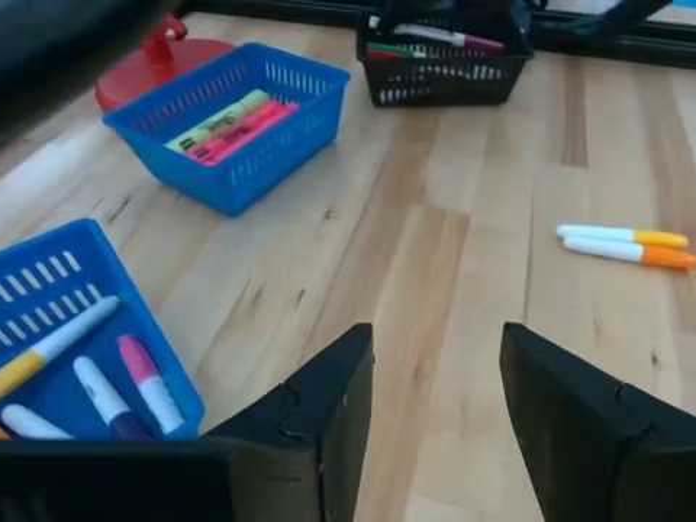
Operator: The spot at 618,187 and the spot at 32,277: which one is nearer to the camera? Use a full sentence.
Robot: Between the spot at 618,187 and the spot at 32,277, the lens is nearest to the spot at 32,277.
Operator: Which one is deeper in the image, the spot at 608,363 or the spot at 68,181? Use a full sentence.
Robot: As for the spot at 68,181 and the spot at 608,363, the farther away is the spot at 68,181.
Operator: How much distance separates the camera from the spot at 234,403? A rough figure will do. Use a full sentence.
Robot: From the look of it, the spot at 234,403 is 0.26 m from the camera.
